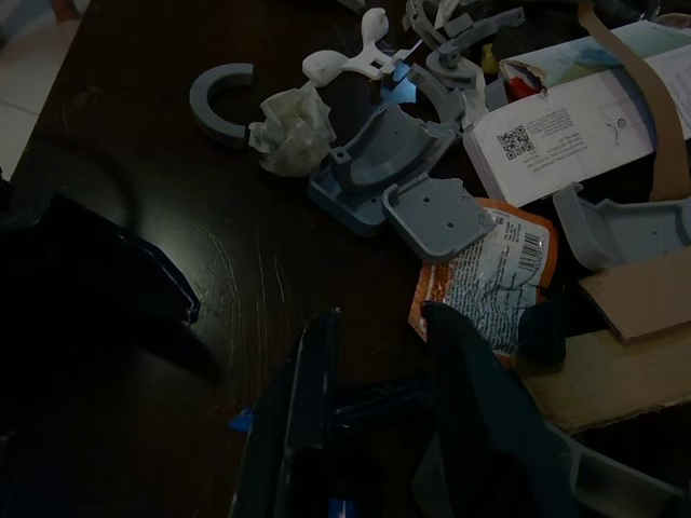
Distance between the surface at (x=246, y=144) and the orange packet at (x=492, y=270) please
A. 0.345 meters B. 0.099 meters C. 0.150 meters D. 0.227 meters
C.
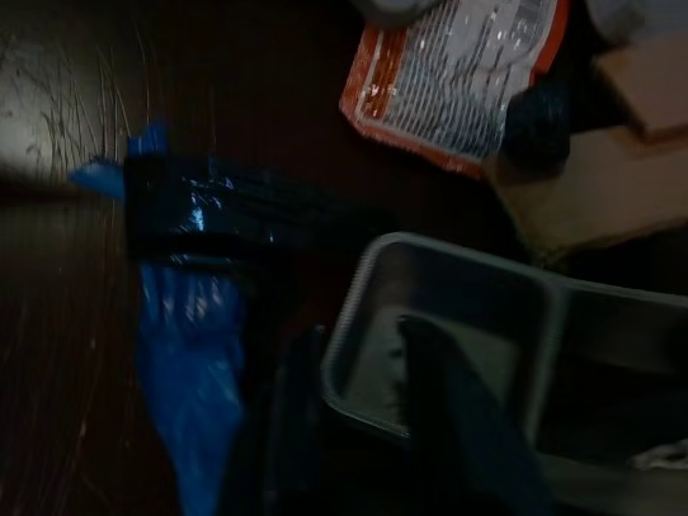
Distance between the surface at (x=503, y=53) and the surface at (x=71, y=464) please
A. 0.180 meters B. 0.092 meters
A.
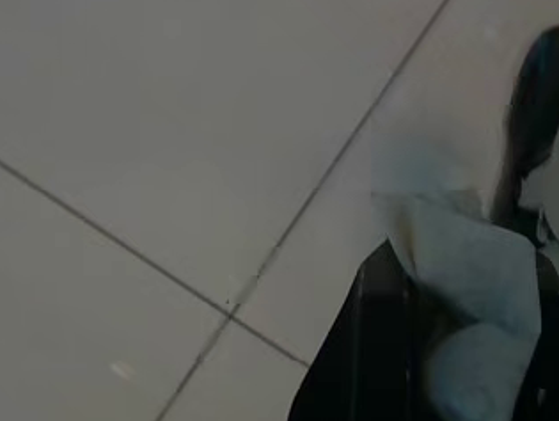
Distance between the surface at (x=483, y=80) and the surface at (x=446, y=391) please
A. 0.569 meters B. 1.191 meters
A.
